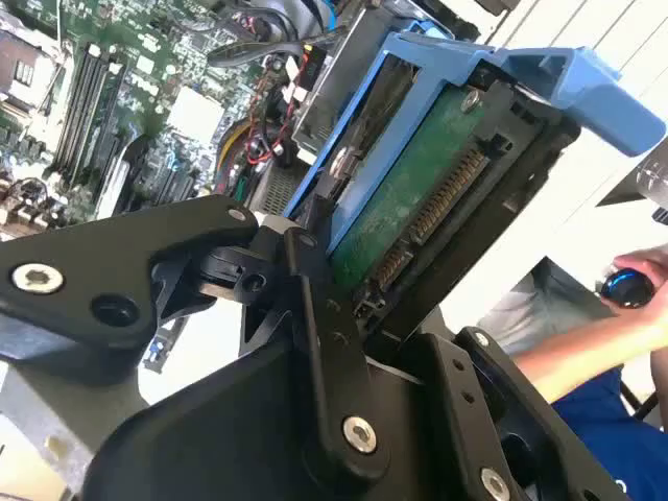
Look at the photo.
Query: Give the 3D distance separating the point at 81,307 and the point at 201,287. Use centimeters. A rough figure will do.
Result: About 5 centimeters apart.
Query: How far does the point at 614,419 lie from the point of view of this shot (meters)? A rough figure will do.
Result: Around 0.70 meters.
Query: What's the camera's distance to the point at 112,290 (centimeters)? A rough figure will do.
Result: I'd estimate 7 centimeters.
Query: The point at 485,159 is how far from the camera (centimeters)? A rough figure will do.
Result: 9 centimeters.
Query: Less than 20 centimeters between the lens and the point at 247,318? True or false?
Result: true
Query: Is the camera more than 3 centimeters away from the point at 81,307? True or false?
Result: true
